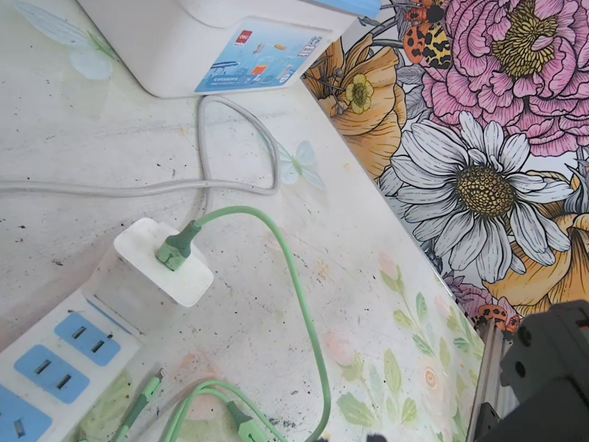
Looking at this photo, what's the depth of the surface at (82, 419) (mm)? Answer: 244 mm.
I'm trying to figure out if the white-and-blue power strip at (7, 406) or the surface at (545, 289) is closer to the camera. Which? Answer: The white-and-blue power strip at (7, 406).
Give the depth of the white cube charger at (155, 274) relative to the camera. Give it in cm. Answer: 23.1 cm.
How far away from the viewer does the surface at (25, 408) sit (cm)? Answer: 21.0 cm.
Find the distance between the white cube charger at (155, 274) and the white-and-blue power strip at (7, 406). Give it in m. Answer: 0.090 m.
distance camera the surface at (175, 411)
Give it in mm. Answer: 274 mm.
